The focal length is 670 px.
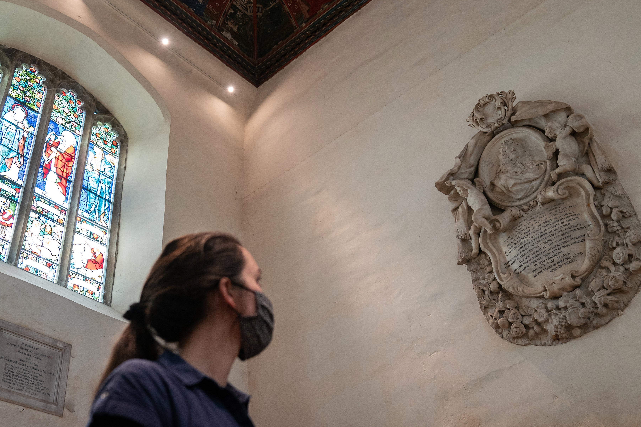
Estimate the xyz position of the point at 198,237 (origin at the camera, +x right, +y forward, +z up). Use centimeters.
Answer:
(-29, 156, -6)

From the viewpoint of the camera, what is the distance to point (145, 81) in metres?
8.02

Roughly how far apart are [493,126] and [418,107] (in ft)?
3.94

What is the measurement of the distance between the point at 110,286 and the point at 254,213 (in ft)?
6.71

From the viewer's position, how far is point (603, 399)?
4613 mm

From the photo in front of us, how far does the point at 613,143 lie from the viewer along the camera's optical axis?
214 inches

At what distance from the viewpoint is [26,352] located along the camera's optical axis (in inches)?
204

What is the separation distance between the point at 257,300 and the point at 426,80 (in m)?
5.90

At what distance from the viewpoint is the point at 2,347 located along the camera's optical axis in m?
5.04

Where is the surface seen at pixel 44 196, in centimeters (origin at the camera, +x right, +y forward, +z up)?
(-289, 684, 17)

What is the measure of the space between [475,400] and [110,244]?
14.1 feet

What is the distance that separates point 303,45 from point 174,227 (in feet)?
11.3

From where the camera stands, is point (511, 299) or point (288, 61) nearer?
point (511, 299)

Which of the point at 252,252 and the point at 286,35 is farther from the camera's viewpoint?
the point at 286,35

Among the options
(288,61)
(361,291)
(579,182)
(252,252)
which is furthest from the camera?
(288,61)

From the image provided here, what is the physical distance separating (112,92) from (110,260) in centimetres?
225

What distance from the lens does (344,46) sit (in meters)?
8.47

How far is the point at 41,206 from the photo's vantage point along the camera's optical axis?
266 inches

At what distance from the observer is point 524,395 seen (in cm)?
497

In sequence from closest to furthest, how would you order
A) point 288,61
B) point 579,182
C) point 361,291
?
point 579,182 → point 361,291 → point 288,61

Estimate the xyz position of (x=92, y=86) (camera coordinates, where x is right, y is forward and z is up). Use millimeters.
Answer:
(-2817, 8196, 1567)

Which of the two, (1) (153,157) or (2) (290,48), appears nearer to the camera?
(1) (153,157)

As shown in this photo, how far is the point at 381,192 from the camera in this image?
6.82 metres
